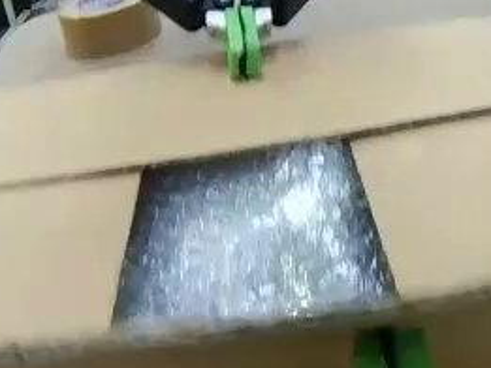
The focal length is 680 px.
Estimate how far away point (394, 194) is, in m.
0.29
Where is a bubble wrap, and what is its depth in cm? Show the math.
Pixel: (258, 230)
Edges: (127, 253), (370, 217)
Size in pixels = sqrt((370 - 127)**2 + (253 - 217)**2) = 246 px
True size ~ 10.2 cm
Distance from the camera = focal length * true size / size in pixels = 680 * 10.2 / 246 = 28.2 cm
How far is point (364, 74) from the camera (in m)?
0.38
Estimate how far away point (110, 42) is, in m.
0.69
